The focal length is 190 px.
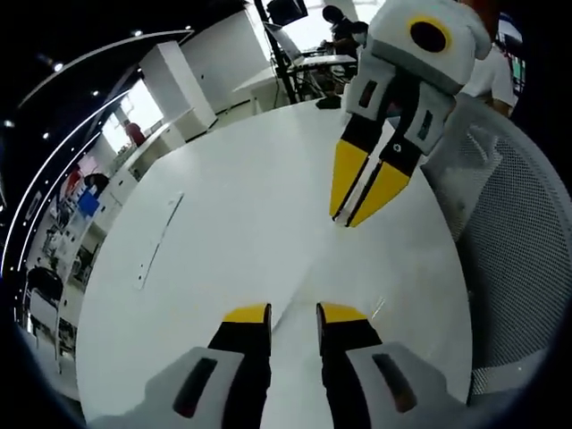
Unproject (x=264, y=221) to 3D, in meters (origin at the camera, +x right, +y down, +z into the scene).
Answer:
(-0.047, 0.008, 0.322)

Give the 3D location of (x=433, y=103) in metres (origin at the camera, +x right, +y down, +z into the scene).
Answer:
(0.111, -0.088, 0.098)

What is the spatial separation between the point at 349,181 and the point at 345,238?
0.468 feet

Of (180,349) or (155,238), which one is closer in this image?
(180,349)

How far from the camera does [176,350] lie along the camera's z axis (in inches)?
8.17

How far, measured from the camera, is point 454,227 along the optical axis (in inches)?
8.43

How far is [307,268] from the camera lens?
0.245m

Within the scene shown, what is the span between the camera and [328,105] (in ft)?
1.782

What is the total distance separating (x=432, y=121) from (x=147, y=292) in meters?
0.523

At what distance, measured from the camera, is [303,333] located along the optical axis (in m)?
0.192

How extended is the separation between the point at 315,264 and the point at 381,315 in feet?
0.357

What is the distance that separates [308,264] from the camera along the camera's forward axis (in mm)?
248

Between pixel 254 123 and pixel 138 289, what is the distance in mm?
669

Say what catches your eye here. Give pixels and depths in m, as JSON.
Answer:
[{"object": "bag", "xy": [304, 295], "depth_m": 0.223}]

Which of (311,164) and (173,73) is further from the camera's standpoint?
(173,73)

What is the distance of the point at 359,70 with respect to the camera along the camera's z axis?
109mm

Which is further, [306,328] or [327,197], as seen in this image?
[327,197]

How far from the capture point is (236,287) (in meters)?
0.258
